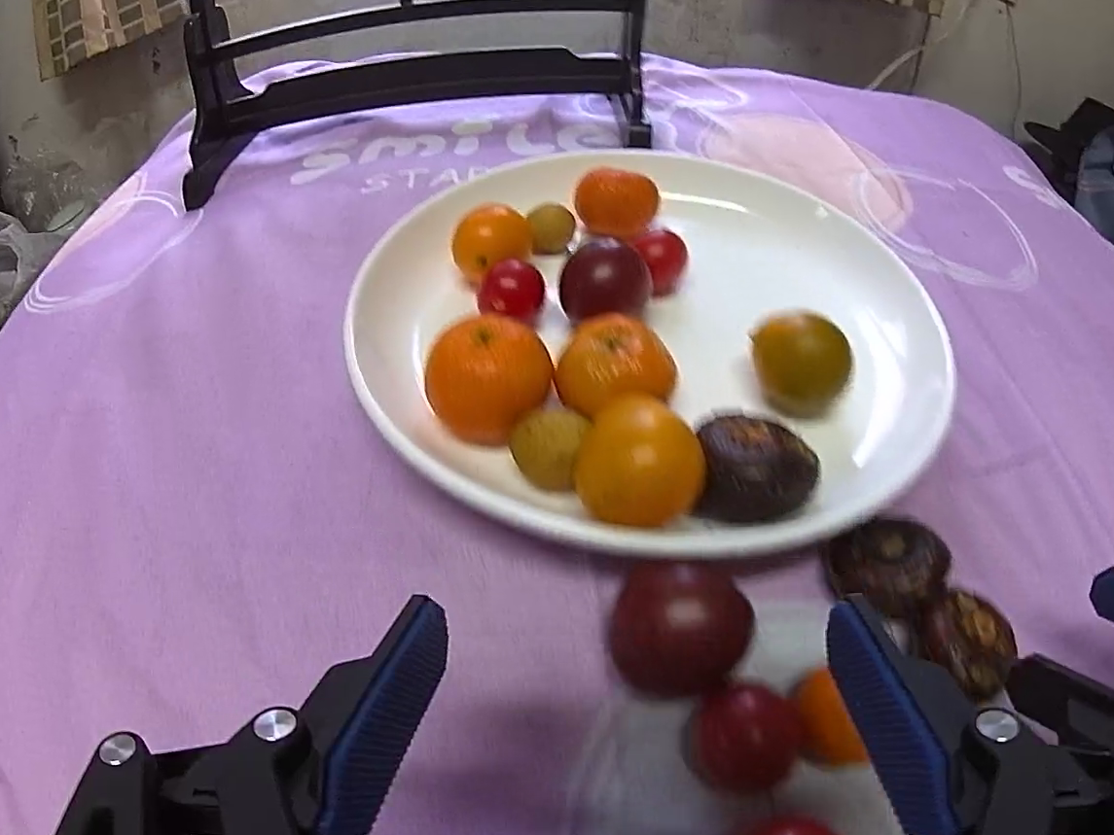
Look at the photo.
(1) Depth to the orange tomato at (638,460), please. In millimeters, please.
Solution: About 163 mm.
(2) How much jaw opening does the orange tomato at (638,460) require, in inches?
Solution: 1.4 in or so.
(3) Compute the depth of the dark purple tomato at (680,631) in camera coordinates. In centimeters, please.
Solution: That's 14.8 cm.
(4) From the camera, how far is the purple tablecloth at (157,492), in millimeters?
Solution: Roughly 186 mm.
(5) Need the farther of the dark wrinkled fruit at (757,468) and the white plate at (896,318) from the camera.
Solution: I think the white plate.
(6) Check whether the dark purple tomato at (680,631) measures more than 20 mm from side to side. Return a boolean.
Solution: True
